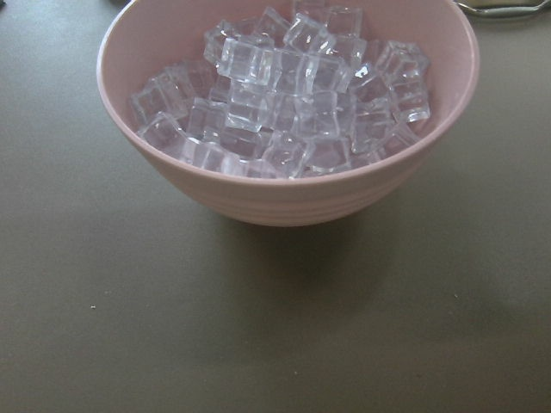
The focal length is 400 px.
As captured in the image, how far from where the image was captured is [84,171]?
29.8 centimetres

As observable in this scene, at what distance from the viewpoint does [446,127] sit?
175mm

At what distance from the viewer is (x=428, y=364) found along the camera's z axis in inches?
8.43

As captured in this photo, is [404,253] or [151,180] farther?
[151,180]

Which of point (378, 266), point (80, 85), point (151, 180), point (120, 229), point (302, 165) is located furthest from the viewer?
point (80, 85)

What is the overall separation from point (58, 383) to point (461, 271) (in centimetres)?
23.9

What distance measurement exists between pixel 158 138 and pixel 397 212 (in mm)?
158

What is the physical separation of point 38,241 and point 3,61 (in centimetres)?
21.8

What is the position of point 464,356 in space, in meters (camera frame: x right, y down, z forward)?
(0.101, 0.080, 0.215)

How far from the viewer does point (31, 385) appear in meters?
0.217

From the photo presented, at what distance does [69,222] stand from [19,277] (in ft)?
0.149

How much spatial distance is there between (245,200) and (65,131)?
8.67 inches

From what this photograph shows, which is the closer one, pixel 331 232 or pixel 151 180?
pixel 331 232

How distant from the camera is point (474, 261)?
246 millimetres

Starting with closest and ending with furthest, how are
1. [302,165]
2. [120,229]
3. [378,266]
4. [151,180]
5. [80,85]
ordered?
[302,165], [378,266], [120,229], [151,180], [80,85]

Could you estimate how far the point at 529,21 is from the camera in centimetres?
37.2

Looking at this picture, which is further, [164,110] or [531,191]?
[531,191]

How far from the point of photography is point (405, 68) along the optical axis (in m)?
0.245

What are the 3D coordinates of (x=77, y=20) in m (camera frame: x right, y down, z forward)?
(-0.202, -0.193, 0.408)

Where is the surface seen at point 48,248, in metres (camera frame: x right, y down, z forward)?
(-0.150, 0.026, 0.264)

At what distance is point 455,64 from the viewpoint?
0.719ft

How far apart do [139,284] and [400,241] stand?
16.6 centimetres

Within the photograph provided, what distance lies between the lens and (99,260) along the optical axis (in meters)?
0.257
